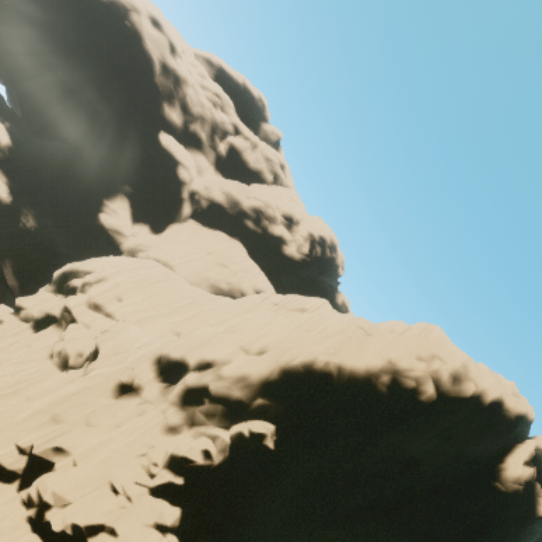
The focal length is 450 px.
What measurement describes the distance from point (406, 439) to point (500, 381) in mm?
7119

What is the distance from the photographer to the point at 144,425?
75.7ft

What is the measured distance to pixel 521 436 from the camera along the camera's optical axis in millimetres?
22972

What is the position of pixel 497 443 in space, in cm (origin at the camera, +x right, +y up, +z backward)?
(1255, -952, -2240)

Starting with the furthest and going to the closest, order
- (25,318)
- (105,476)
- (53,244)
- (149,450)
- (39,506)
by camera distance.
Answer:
(53,244) > (25,318) > (149,450) > (105,476) > (39,506)

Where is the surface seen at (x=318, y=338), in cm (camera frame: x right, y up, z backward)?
(263, -359, -2319)

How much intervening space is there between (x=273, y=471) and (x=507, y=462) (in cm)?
1160

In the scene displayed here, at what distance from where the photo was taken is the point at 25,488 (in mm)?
19622

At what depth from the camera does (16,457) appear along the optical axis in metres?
20.2

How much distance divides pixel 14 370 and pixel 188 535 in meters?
15.8

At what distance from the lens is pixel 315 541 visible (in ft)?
71.7

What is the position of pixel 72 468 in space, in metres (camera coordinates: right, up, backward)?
(-8.27, -8.51, -20.03)

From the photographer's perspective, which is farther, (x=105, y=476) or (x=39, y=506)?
(x=105, y=476)

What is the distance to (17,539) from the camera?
16752 millimetres

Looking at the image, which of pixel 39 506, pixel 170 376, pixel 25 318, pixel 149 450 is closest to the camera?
pixel 39 506

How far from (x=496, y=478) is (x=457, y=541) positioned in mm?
3558

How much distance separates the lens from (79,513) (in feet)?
57.1

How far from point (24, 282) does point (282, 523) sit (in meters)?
72.7

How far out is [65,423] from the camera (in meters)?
22.6

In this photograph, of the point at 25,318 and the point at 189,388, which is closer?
the point at 189,388

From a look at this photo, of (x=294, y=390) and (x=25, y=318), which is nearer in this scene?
(x=294, y=390)

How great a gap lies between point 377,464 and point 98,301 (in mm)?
25776

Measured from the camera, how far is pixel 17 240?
272 feet
